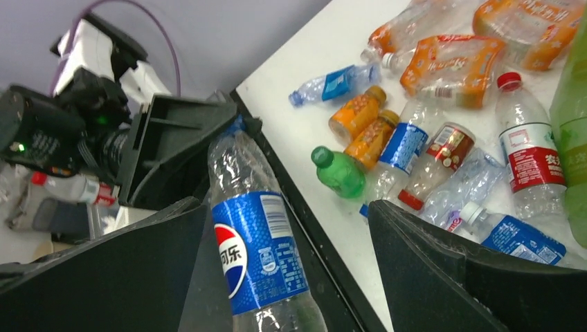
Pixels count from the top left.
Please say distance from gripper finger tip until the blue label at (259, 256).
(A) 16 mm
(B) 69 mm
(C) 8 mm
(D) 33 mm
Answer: B
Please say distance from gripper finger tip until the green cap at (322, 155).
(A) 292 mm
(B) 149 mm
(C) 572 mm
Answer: A
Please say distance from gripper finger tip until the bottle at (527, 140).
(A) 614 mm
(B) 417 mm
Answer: B
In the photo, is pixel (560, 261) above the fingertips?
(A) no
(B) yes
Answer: A
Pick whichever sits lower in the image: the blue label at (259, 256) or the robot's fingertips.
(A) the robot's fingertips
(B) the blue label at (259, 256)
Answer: B
